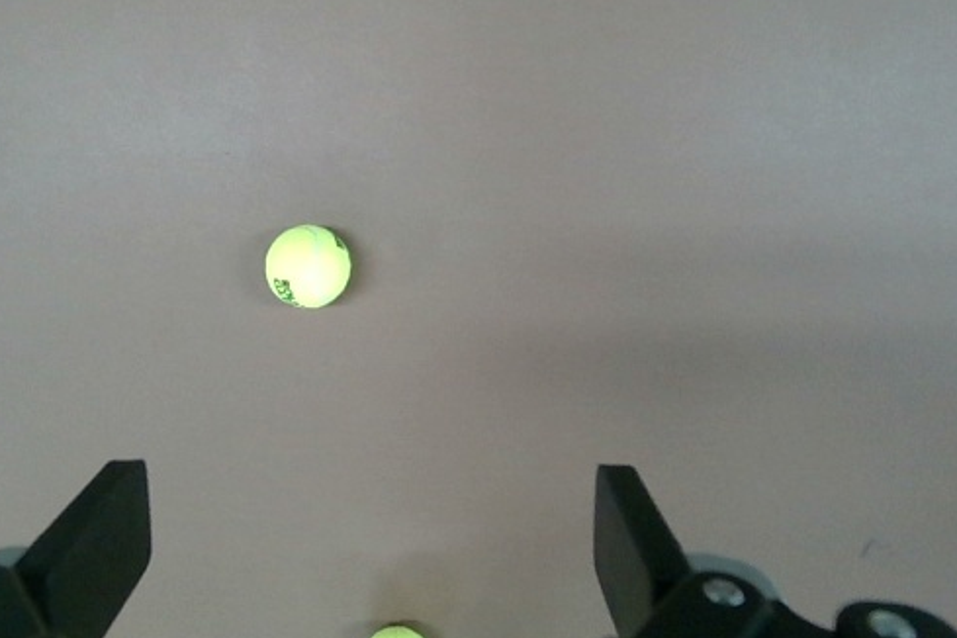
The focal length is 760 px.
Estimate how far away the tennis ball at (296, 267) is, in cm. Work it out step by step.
Actual span ≈ 6.4 cm
Endpoints: (267, 267), (349, 267)
Span in the image = 349 - 267 = 82 px
Distance = focal length × actual span / span in the image = 760 × 6.4 / 82 = 59.3 cm
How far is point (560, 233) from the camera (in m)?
0.645
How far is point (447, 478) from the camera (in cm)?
66.3
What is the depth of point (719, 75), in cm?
63.2
